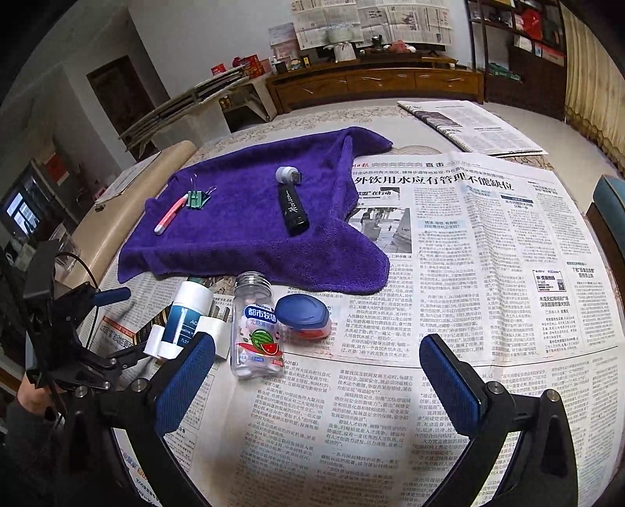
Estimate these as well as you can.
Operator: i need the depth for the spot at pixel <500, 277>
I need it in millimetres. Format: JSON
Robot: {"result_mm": 161}
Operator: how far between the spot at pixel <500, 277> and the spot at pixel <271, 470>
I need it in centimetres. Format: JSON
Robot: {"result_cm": 23.5}
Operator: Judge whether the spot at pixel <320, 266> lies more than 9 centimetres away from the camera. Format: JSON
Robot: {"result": true}
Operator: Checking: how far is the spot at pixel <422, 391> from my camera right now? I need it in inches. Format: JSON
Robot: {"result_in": 5.3}
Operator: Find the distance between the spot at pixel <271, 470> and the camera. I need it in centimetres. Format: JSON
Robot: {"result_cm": 12.2}
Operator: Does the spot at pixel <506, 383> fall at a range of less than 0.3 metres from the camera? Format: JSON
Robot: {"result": true}
